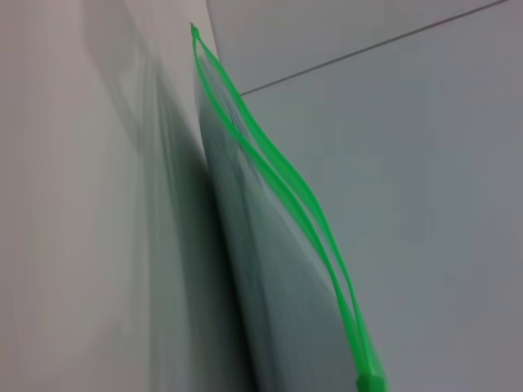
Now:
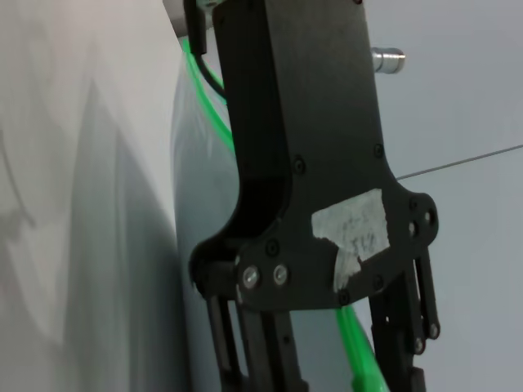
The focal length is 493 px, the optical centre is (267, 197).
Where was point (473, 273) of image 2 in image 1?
[495, 121]
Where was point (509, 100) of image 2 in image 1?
out of view
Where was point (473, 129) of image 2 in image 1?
out of view
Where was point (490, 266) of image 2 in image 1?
[512, 113]
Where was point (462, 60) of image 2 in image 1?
out of view
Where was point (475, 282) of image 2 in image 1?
[496, 129]
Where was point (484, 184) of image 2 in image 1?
[507, 29]
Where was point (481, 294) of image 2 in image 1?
[502, 141]
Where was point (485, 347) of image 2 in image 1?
[505, 190]
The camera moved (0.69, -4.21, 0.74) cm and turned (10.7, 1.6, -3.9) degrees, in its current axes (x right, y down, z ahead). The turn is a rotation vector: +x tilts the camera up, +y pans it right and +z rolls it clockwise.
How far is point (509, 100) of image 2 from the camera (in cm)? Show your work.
Match in image 1: out of view, so can't triangulate
Estimated depth ≈ 55.4 cm
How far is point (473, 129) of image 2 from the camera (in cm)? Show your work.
Match in image 1: out of view, so can't triangulate
Estimated depth ≈ 55.2 cm
